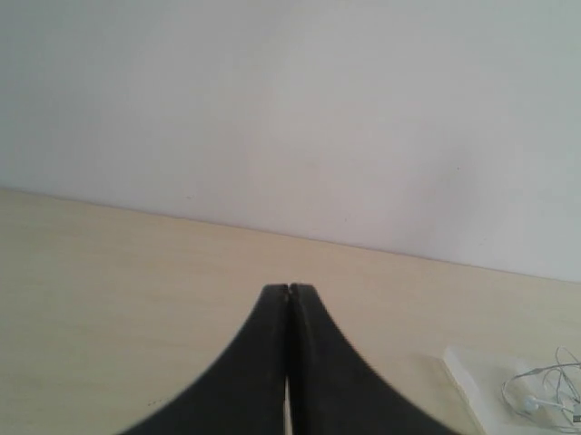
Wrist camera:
For my depth test, please say which of the point at (255, 321) and the point at (83, 82) is the farther object.
Answer: The point at (83, 82).
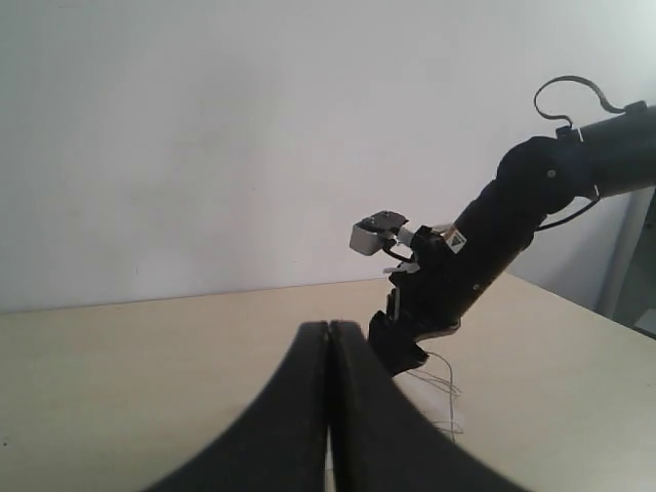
For my depth test, please say which of the point at (45, 409) and the point at (301, 111) is the farther object.
Answer: The point at (301, 111).
